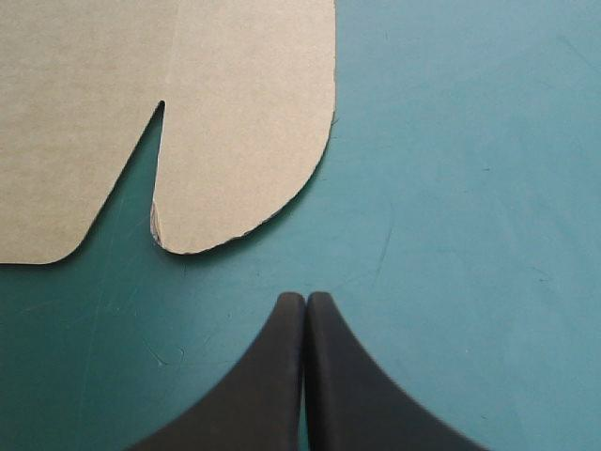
the surface at <423, 279> depth from viewpoint (inches): 9.0
the surface at <46, 371> camera distance (inches): 8.2
viewer distance to the surface at <124, 57> (inches): 10.6
the surface at <487, 247> observed depth (inches): 9.3
